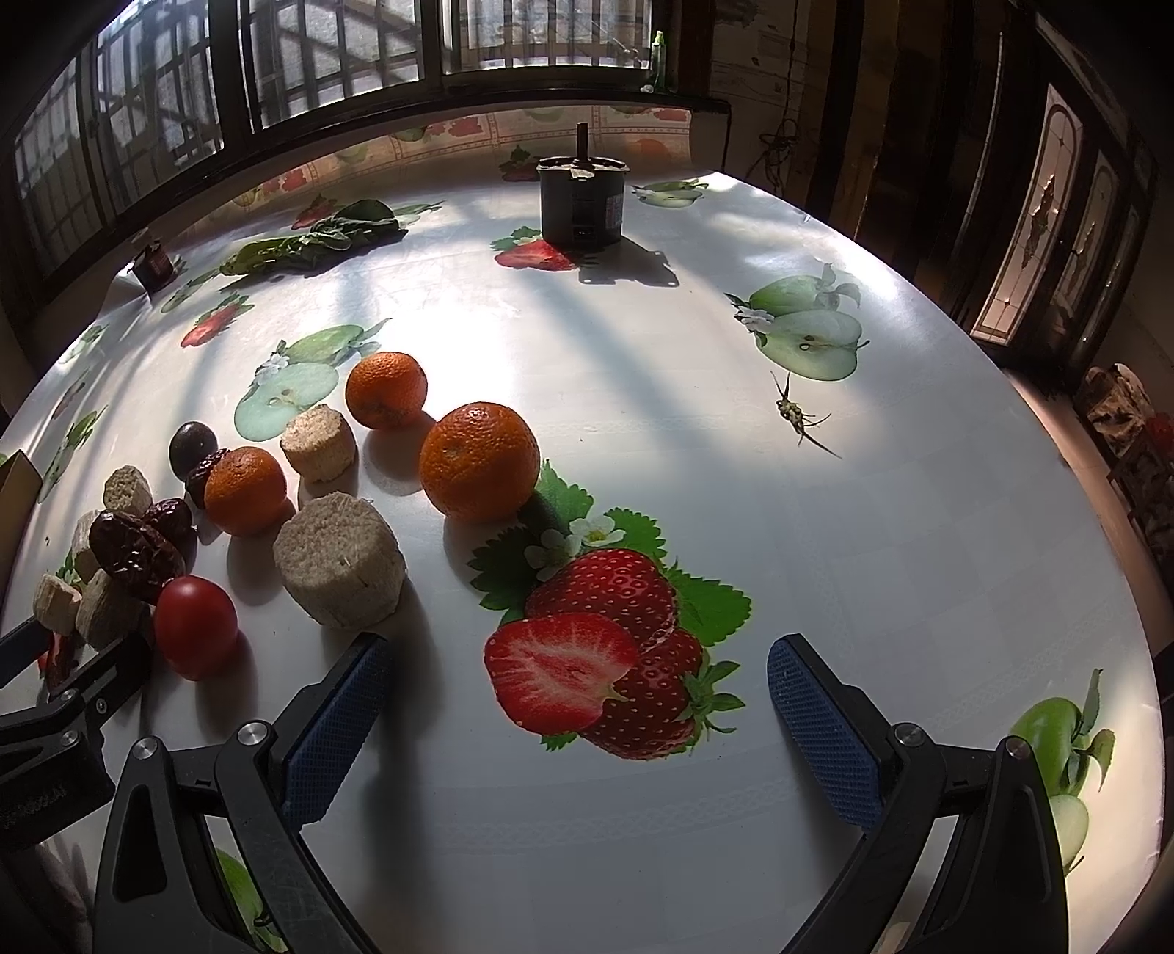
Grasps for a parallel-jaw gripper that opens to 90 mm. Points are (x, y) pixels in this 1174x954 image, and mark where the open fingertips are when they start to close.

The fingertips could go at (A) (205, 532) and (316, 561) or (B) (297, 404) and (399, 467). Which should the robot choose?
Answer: B

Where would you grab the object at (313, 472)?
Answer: [[271, 436], [378, 458]]

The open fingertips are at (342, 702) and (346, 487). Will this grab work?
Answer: Yes

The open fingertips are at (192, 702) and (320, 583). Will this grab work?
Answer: No

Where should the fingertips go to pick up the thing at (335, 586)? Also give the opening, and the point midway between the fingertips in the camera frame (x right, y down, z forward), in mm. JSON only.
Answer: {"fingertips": [[291, 644], [423, 520]], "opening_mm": 55, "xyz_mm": [-64, 21, 116]}

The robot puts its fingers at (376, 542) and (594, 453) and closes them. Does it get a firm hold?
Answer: No

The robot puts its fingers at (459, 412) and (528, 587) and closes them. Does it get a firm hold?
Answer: Yes

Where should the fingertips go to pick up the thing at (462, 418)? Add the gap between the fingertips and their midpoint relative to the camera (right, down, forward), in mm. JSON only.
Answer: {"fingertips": [[392, 484], [583, 490]], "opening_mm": 62, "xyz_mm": [-30, -6, 136]}

